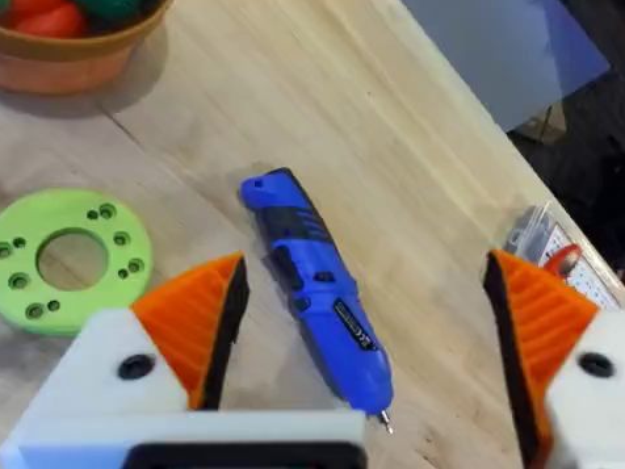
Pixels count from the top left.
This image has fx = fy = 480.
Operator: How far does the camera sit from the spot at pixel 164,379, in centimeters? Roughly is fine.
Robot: 12
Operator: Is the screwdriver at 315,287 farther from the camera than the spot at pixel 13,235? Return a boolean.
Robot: True
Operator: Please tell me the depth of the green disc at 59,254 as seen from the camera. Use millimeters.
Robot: 310
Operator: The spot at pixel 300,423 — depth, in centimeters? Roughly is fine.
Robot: 10
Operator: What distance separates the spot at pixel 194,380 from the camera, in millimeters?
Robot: 122
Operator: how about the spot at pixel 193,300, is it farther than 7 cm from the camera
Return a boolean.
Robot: True
